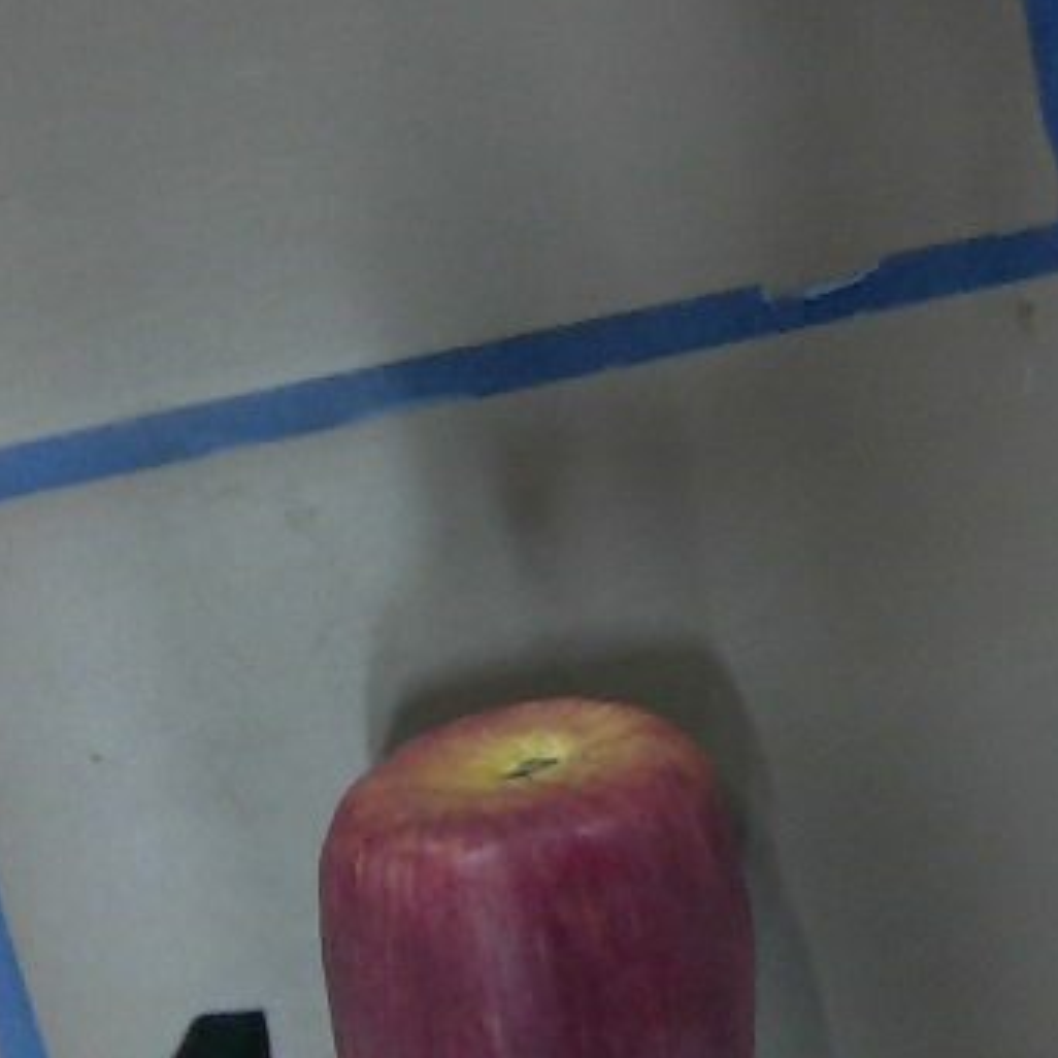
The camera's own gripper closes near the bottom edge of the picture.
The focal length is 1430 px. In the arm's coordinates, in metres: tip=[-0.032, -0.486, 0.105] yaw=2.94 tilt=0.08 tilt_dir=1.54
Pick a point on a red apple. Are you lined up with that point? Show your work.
Red apple: at (536, 926)
Going straight down, the gripper lands at: (664, 820)
Error right in the image ≈ -0.019 m
Error up in the image ≈ -0.011 m
Image right, in the arm's axes = (cos(yaw), sin(yaw)) = (cos(2.94), sin(2.94)) = (-0.980, 0.200)
Image up, in the arm's axes = (-sin(yaw), cos(yaw)) = (-0.200, -0.980)
Move = error right × image right + error up × image up = -0.019 × (-0.980, 0.200) + (-0.011) × (-0.200, -0.980) = (0.021, 0.007) m
Target = tip + move = (-0.032, -0.486) + (0.021, 0.007) = (-0.011, -0.479) m
Length of the move = √(0.021² + 0.007²) = 0.022 m
Lined up (within 0.02 m)? 0.022 ≥ 0.02, so no
